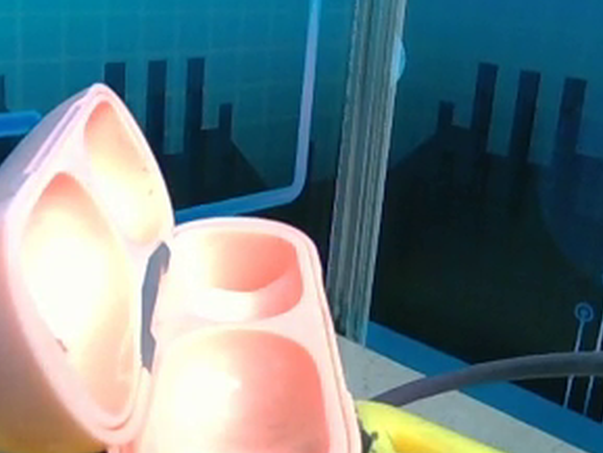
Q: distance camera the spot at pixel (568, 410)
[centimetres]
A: ~80.1 centimetres
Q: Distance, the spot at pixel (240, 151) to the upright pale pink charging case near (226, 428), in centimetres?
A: ~69.8 centimetres
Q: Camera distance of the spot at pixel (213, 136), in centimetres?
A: ~74.2 centimetres
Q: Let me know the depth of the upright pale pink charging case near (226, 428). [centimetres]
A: ~8.3 centimetres
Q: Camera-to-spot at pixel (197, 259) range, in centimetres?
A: ~10.2 centimetres
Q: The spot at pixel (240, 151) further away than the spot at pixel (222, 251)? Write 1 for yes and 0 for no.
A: 1
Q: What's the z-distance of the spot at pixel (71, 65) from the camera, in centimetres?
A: ~60.9 centimetres
